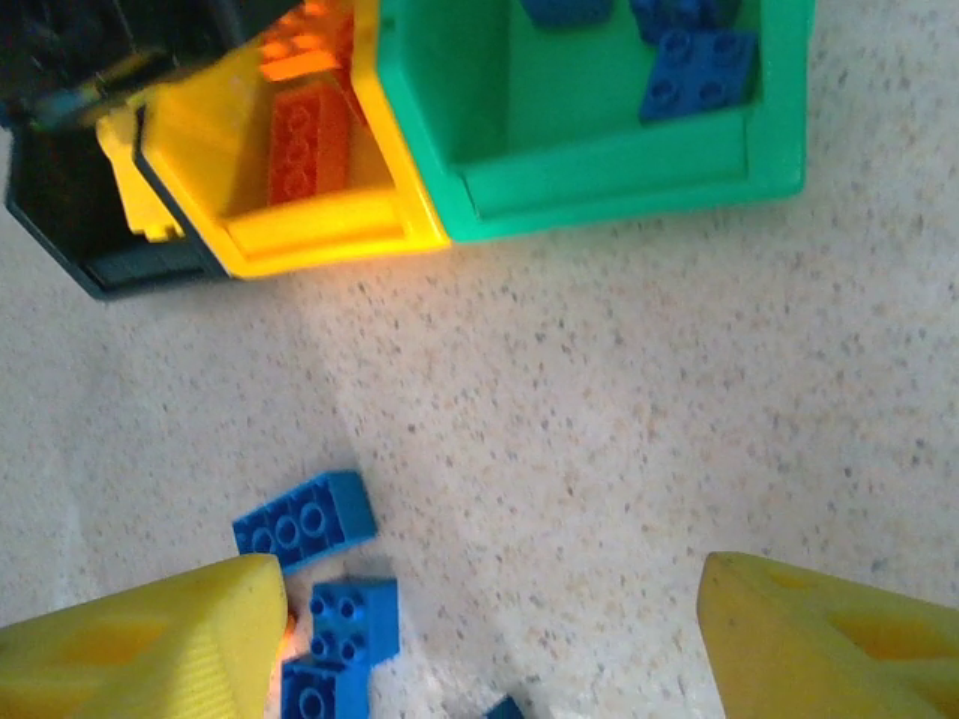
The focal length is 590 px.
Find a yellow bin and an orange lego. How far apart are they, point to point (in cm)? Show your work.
Yellow bin: at (204, 138), depth: about 25.8 cm
Orange lego: at (310, 116), depth: about 27.9 cm
Gap across the image: about 4.5 cm
Depth gap = 27.9 - 25.8 = 2.1 cm
Total distance = sqrt(gap across the image^2 + depth gap^2) = sqrt(4.5^2 + 2.1^2) = 5.0 cm
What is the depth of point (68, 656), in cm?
6.6
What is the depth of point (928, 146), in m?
0.181
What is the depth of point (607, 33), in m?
0.231
